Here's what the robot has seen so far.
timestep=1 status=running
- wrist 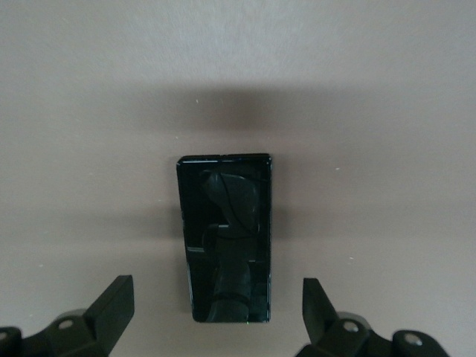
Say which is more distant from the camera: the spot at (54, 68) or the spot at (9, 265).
the spot at (9, 265)
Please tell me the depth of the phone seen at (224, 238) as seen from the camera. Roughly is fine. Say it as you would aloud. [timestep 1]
two hundred thirty-six millimetres
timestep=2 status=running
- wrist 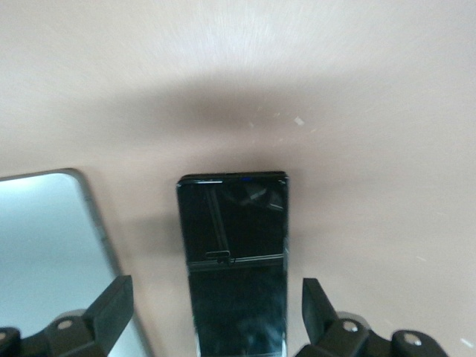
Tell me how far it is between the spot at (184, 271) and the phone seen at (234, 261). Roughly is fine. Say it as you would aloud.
forty-five millimetres
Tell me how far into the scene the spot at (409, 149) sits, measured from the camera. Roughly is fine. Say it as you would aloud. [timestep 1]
two hundred twenty-four millimetres
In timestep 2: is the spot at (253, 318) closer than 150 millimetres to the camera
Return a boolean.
false
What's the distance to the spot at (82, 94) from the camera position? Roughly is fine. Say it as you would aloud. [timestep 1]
two hundred nine millimetres
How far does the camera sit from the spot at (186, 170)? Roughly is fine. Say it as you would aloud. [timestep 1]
two hundred nineteen millimetres
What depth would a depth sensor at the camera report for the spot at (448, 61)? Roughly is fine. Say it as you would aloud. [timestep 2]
one hundred sixty-one millimetres
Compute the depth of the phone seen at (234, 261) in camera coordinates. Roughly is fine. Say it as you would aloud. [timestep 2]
one hundred ninety-six millimetres
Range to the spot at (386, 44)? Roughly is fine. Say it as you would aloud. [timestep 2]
one hundred fifty-nine millimetres
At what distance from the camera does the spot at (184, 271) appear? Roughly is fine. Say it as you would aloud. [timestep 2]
two hundred sixteen millimetres
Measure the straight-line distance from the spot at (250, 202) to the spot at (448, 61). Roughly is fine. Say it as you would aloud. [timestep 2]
one hundred thirty-nine millimetres
